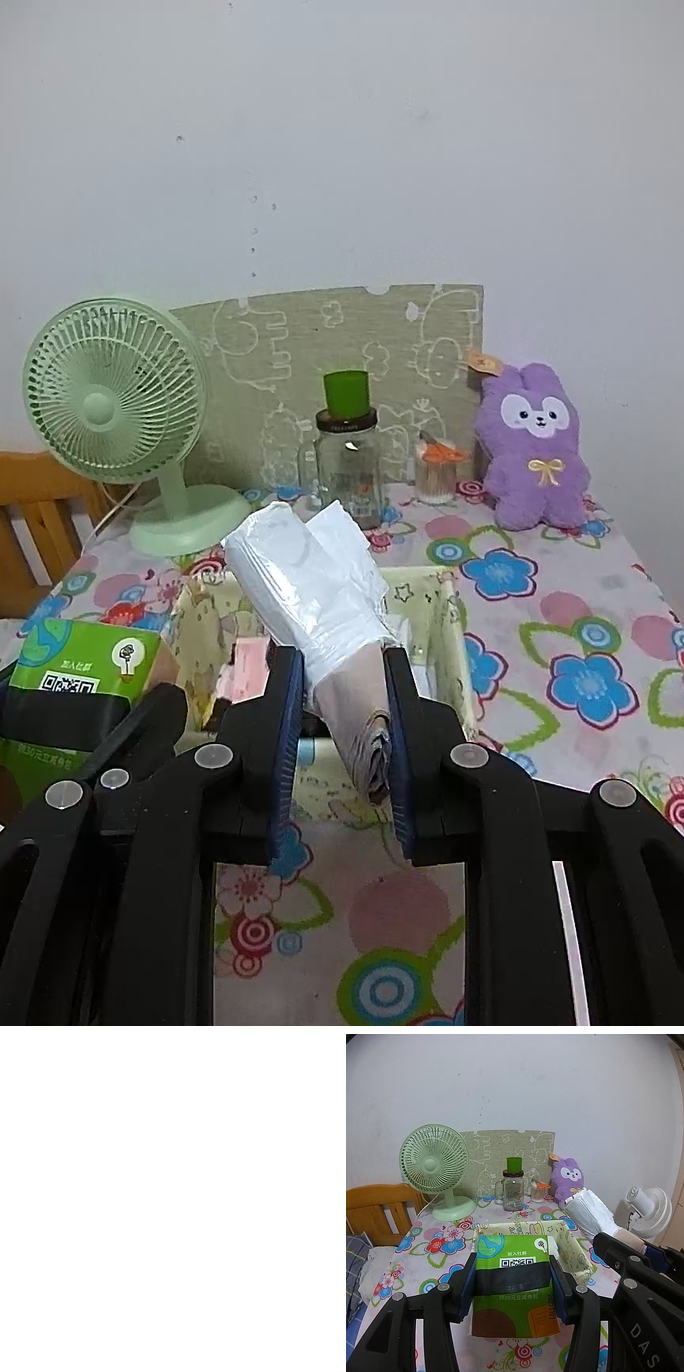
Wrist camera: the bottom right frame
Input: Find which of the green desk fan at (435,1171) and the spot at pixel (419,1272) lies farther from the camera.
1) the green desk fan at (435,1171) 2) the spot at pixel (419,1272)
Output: 1) the green desk fan at (435,1171)
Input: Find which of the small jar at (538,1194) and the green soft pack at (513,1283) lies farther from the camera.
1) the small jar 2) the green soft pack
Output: 1) the small jar
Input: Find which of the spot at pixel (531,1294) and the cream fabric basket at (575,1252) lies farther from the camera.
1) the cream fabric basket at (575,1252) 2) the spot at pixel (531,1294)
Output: 1) the cream fabric basket at (575,1252)
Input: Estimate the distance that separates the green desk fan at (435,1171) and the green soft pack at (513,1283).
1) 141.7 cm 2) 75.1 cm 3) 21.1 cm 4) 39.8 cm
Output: 4) 39.8 cm
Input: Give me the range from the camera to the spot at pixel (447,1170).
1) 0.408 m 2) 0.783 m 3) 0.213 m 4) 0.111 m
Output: 1) 0.408 m
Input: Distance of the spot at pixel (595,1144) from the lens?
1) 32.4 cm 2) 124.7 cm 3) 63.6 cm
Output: 3) 63.6 cm
